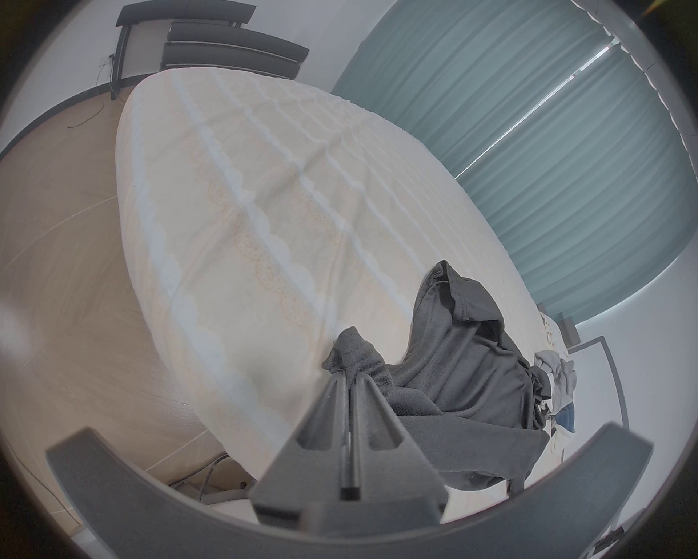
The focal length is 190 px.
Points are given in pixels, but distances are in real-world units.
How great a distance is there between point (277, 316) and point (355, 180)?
0.692 feet

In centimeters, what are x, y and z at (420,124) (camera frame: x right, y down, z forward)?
(61.1, -130.5, 125.2)

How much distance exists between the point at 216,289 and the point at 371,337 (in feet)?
0.375

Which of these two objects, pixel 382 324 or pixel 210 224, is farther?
pixel 382 324

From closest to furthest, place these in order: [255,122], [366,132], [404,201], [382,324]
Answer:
[382,324]
[255,122]
[404,201]
[366,132]

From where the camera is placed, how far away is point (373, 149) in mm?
358

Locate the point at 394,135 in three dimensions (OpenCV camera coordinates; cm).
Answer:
(18.2, -56.8, 62.0)

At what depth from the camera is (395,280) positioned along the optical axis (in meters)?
0.190

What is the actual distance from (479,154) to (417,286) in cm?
160.7

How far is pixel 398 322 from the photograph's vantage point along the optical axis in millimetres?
166

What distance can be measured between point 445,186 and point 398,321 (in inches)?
27.79

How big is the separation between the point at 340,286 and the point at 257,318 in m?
0.067

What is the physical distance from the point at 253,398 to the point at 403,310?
0.468ft

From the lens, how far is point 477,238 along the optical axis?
52.9 centimetres

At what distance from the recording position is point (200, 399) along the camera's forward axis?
3.07 inches

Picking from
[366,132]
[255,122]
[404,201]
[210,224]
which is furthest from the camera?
[366,132]

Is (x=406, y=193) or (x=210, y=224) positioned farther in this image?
(x=406, y=193)

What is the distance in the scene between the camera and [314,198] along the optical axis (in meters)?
0.179

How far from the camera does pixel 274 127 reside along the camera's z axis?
0.202 meters

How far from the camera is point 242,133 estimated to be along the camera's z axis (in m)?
0.166

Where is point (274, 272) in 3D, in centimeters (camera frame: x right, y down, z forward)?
(-5.1, -0.5, 12.5)

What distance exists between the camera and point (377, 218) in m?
0.225

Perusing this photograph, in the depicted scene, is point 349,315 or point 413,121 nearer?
point 349,315
